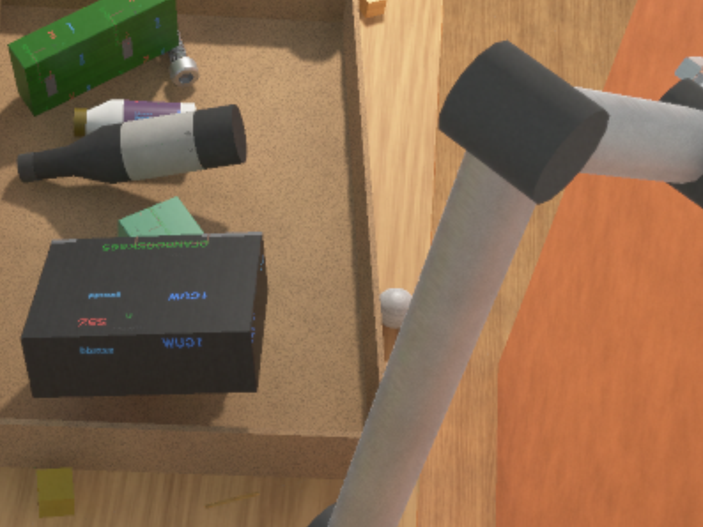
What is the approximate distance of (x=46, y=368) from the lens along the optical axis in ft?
4.29

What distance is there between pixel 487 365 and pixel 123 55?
1.15 m

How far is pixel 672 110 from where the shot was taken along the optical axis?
0.96 meters

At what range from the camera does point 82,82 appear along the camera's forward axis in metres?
1.65

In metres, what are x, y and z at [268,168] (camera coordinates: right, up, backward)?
(-0.088, 0.100, -1.646)

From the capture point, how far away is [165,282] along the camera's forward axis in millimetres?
1350

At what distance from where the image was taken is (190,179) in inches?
63.89

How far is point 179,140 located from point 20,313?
231 millimetres

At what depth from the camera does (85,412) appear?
56.53 inches

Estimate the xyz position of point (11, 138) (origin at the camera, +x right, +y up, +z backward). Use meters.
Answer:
(-0.358, 0.132, -1.624)

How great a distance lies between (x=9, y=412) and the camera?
1424mm

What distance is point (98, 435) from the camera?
1.36 meters

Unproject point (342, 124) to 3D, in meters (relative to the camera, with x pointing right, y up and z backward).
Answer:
(-0.010, 0.151, -1.698)

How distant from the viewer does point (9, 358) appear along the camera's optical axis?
4.791 feet
